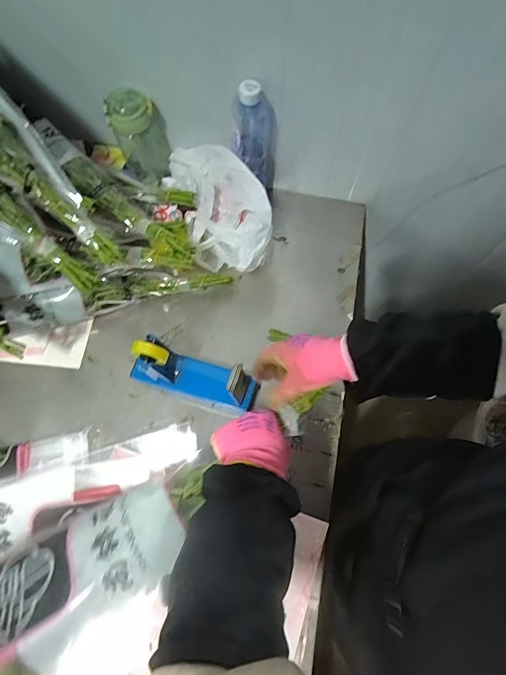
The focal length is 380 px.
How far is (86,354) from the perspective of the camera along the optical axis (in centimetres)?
66.9

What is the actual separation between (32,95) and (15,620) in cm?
81.4

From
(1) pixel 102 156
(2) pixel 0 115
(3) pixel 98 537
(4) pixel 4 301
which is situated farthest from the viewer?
(1) pixel 102 156

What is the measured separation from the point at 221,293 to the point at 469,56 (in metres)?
0.52

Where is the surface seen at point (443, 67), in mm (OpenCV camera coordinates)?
(297, -421, 591)

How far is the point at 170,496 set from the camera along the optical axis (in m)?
0.43

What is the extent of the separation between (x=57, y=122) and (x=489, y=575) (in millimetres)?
933

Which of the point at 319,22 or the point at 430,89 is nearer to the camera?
the point at 319,22

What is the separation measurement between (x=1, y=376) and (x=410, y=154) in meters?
0.92

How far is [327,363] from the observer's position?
17.22 inches

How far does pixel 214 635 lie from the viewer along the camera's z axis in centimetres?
26.2

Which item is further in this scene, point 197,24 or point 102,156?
point 102,156

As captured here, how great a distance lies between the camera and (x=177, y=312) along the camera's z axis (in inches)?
27.21

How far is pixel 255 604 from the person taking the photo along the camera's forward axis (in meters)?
0.28

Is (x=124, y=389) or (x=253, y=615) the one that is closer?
(x=253, y=615)

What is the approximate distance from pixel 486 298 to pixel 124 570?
1.10 m

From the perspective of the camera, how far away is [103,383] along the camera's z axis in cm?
65.0

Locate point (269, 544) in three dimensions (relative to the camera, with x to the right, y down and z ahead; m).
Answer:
(0.013, 0.171, 0.314)

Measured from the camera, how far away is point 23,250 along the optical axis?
0.58 metres

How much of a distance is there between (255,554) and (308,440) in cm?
32.8

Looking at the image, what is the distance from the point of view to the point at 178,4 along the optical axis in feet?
1.80

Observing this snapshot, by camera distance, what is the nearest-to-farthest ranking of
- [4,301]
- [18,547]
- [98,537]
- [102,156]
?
[98,537] → [18,547] → [4,301] → [102,156]

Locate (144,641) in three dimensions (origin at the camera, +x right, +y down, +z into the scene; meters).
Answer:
(-0.149, 0.418, 0.523)
